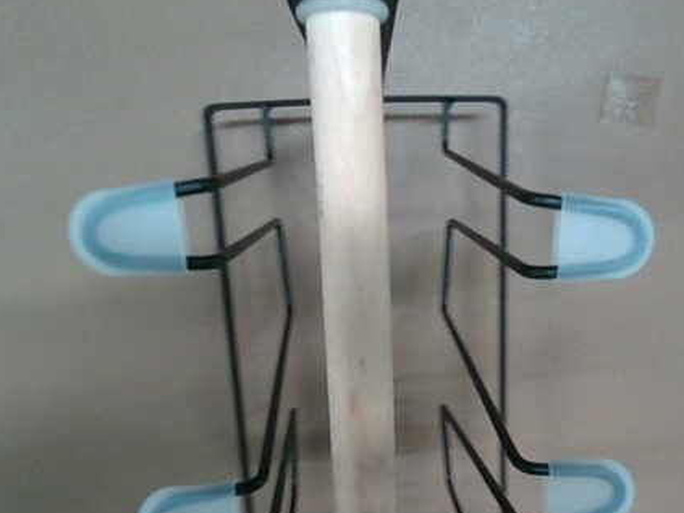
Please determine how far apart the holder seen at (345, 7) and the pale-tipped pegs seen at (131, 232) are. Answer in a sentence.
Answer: The distance from the holder seen at (345, 7) to the pale-tipped pegs seen at (131, 232) is 0.065 m.
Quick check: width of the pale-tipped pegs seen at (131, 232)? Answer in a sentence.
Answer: The pale-tipped pegs seen at (131, 232) measures 0.023 m across.
